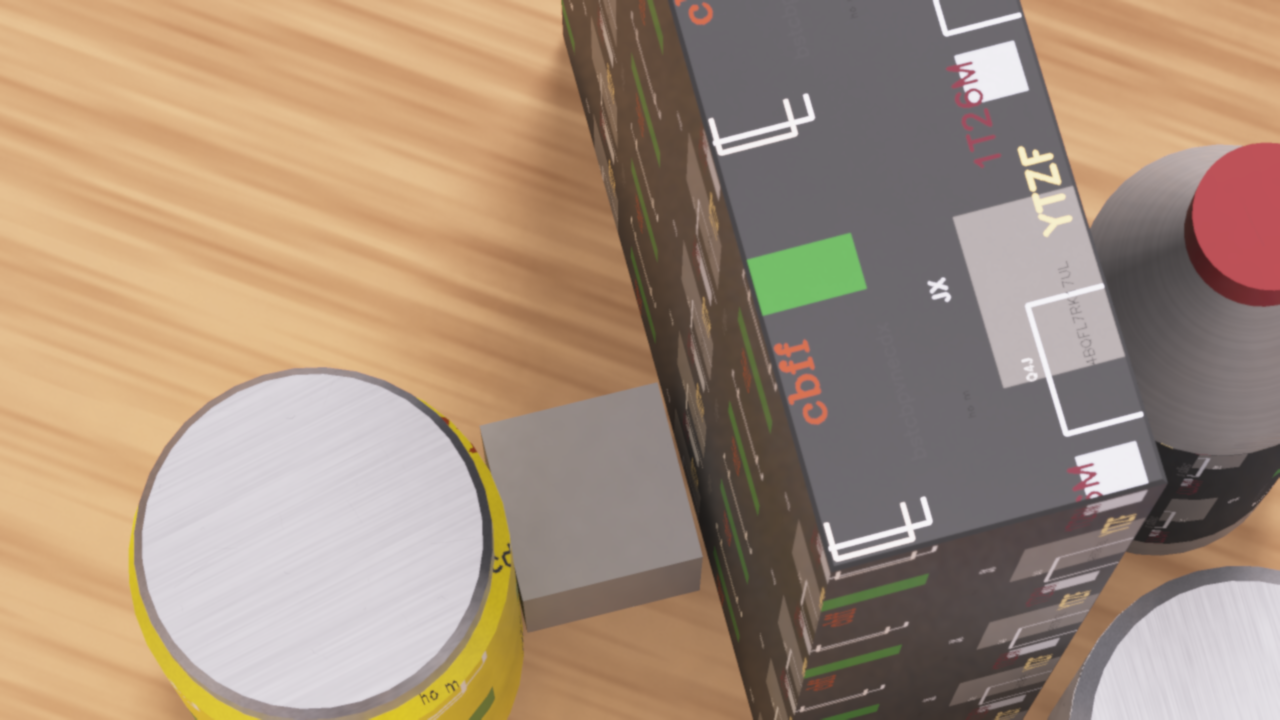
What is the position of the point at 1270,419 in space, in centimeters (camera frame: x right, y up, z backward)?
(13.0, -1.2, -85.3)

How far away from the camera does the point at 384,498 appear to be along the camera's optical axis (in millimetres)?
846

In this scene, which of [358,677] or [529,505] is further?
[529,505]

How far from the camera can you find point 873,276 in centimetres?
70.7

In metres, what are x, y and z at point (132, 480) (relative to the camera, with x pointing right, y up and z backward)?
(-0.121, -0.029, -0.986)

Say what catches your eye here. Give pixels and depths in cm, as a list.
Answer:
- cube (594, 507): 94.2 cm

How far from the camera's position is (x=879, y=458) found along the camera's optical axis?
2.295 feet

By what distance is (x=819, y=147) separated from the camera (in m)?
0.712

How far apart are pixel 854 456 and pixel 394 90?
0.334 m

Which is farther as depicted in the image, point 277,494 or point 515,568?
point 515,568

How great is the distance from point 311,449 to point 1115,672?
0.571 feet

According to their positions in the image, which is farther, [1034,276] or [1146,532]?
[1146,532]

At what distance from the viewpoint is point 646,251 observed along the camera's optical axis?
3.025ft

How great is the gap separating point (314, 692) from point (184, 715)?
0.472ft

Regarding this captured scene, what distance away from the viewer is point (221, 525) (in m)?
0.844

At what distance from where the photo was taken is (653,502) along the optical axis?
0.942m

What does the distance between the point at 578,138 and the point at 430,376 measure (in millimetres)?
69

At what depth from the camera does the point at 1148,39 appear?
1.013 meters
